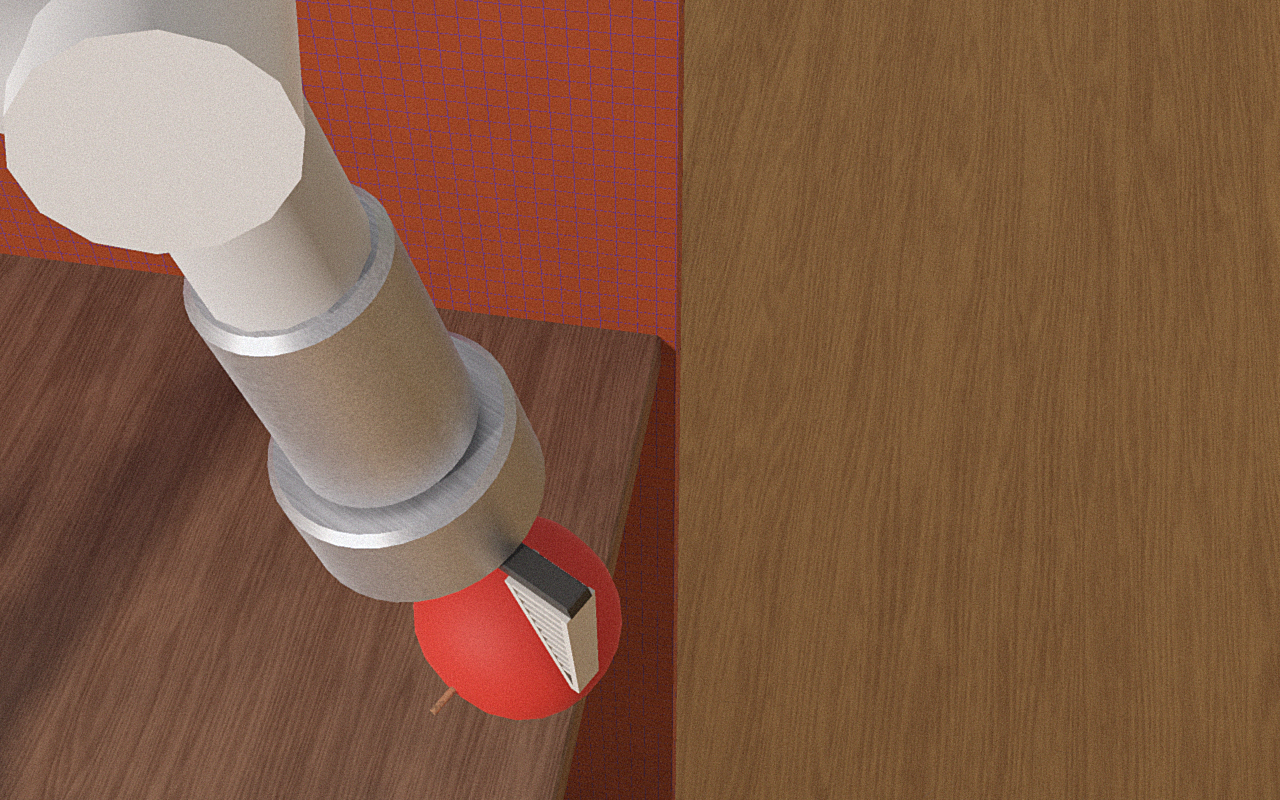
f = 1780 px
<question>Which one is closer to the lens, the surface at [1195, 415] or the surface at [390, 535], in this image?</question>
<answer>surface at [390, 535]</answer>
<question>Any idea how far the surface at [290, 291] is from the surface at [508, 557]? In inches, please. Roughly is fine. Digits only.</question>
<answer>5</answer>
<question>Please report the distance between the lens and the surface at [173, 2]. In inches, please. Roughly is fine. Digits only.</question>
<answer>13</answer>
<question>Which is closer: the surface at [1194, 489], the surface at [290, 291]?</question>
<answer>surface at [290, 291]</answer>
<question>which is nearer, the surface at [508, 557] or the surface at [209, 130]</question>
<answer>surface at [209, 130]</answer>
